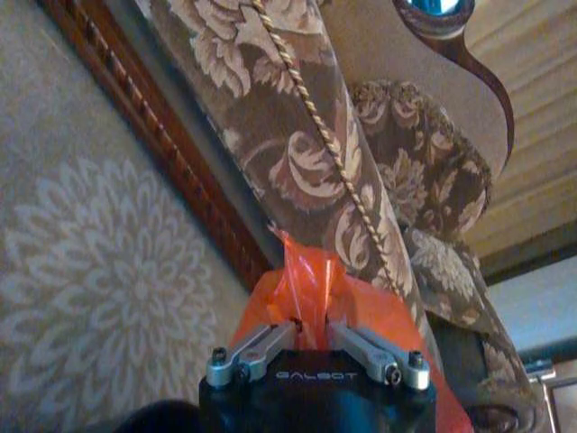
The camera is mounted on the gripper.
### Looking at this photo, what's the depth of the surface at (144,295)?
~60.9 cm.

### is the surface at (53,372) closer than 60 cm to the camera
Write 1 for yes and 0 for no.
1

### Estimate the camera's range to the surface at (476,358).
~109.3 cm.

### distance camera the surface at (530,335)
~204.9 cm.

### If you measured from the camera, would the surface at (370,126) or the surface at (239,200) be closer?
The surface at (239,200).

